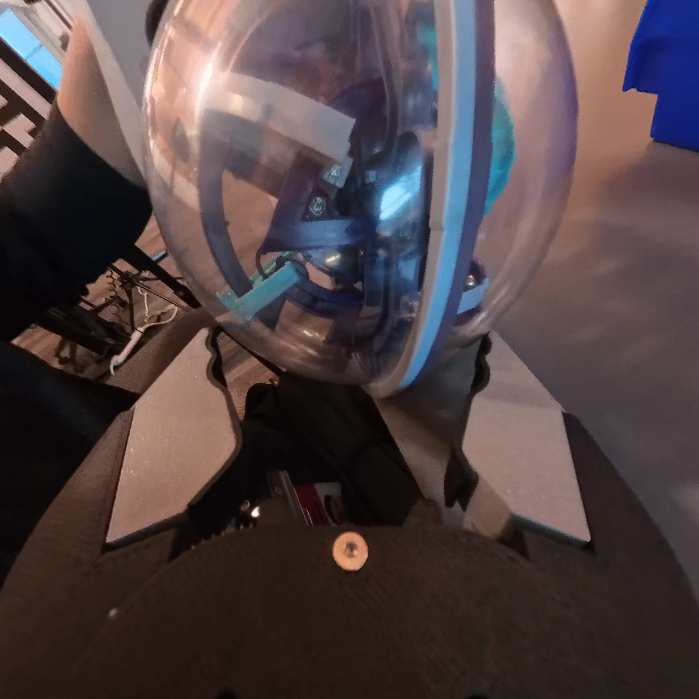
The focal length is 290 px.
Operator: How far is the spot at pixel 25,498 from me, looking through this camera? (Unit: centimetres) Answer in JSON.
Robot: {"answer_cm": 16.2}
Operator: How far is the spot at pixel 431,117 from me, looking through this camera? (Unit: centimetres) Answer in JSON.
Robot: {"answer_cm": 6.6}
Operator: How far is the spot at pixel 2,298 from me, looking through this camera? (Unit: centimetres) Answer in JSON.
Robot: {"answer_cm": 27.2}
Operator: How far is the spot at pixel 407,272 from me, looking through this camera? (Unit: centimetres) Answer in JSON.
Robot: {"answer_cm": 7.7}
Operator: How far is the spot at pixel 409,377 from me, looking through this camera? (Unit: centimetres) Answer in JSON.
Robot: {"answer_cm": 9.3}
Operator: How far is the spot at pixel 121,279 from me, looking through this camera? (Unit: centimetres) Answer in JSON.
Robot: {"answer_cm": 186.0}
